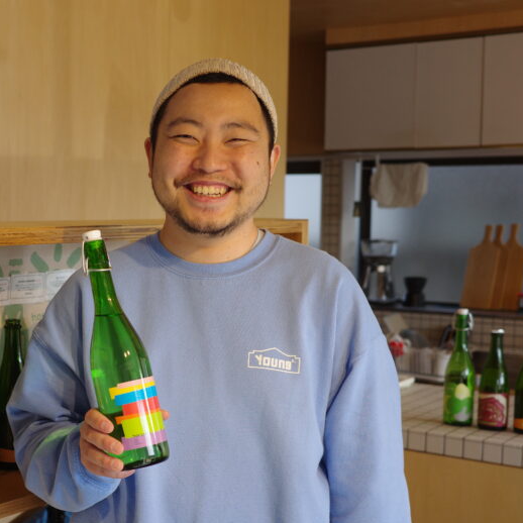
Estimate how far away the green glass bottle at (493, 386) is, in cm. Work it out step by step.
Opposite edges: (496, 329), (491, 430)
Real size ≈ 26.9 cm
Apparent size = √((496 − 491)² + (430 − 329)²) = 101 px
Focal length ≈ 1060 px
Depth = focal length × real size / apparent size = 1060 × 26.9 / 101 = 282.3 cm
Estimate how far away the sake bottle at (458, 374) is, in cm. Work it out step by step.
Opposite edges: (462, 308), (457, 425)
Real size ≈ 31.9 cm
Apparent size = √((462 − 457)² + (425 − 308)²) = 117 px
Depth = focal length × real size / apparent size = 1060 × 31.9 / 117 = 289.0 cm
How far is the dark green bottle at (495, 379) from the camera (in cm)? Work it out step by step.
Opposite edges: (496, 329), (492, 430)
Real size ≈ 26.9 cm
Apparent size = √((496 − 492)² + (430 − 329)²) = 101 px
Depth = focal length × real size / apparent size = 1060 × 26.9 / 101 = 282.3 cm
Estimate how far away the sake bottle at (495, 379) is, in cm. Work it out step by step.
Opposite edges: (497, 328), (492, 430)
Real size ≈ 26.9 cm
Apparent size = √((497 − 492)² + (430 − 328)²) = 102 px
Depth = focal length × real size / apparent size = 1060 × 26.9 / 102 = 279.5 cm
